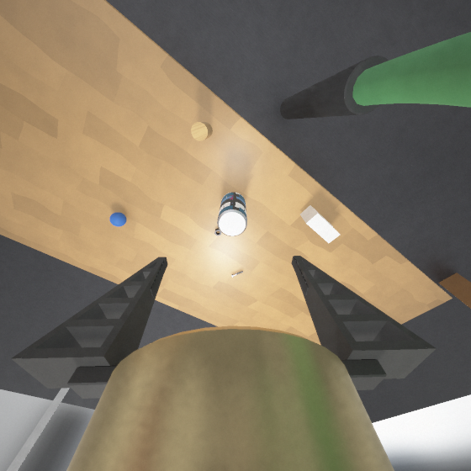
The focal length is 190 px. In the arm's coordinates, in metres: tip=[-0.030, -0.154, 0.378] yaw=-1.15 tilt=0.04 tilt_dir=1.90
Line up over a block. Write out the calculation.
Block: pixel (319, 224)
Where the gripper would land: (235, 163)
Error right in the image ≈ 0.217 m
Error up in the image ≈ -0.133 m
Image right, in the arm's axes = (cos(yaw), sin(yaw)) = (cos(-1.15), sin(-1.15)) = (0.408, -0.913)
Image up, in the arm's axes = (-sin(yaw), cos(yaw)) = (0.913, 0.408)
Move = error right × image right + error up × image up = 0.217 × (0.408, -0.913) + (-0.133) × (0.913, 0.408) = (-0.033, -0.252) m
New position = tip + move = (-0.030, -0.154) + (-0.033, -0.252) = (-0.063, -0.406) m
Distance to move = √((-0.033)² + (-0.252)²) = 0.254 m
Already lined up (within 0.02 m)? 0.254 ≥ 0.02, so no
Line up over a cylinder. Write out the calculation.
Cylinder: pixel (201, 130)
Where the gripper would land: (235, 163)
Error right in the image ≈ -0.064 m
Error up in the image ≈ 0.072 m
Image right, in the arm's axes = (cos(yaw), sin(yaw)) = (cos(-1.15), sin(-1.15)) = (0.408, -0.913)
Image up, in the arm's axes = (-sin(yaw), cos(yaw)) = (0.913, 0.408)
Move = error right × image right + error up × image up = -0.064 × (0.408, -0.913) + 0.072 × (0.913, 0.408) = (0.040, 0.088) m
New position = tip + move = (-0.030, -0.154) + (0.040, 0.088) = (0.010, -0.066) m
Distance to move = √(0.040² + 0.088²) = 0.097 m
Already lined up (within 0.02 m)? 0.097 ≥ 0.02, so no
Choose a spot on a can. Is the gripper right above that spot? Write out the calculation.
Can: pixel (232, 214)
Where the gripper would land: (235, 163)
Error right in the image ≈ -0.004 m
Error up in the image ≈ -0.079 m
Image right, in the arm's axes = (cos(yaw), sin(yaw)) = (cos(-1.15), sin(-1.15)) = (0.408, -0.913)
Image up, in the arm's axes = (-sin(yaw), cos(yaw)) = (0.913, 0.408)
Move = error right × image right + error up × image up = -0.004 × (0.408, -0.913) + (-0.079) × (0.913, 0.408) = (-0.074, -0.029) m
New position = tip + move = (-0.030, -0.154) + (-0.074, -0.029) = (-0.104, -0.183) m
Distance to move = √((-0.074)² + (-0.029)²) = 0.079 m
Lined up (within 0.02 m)? 0.079 ≥ 0.02, so no
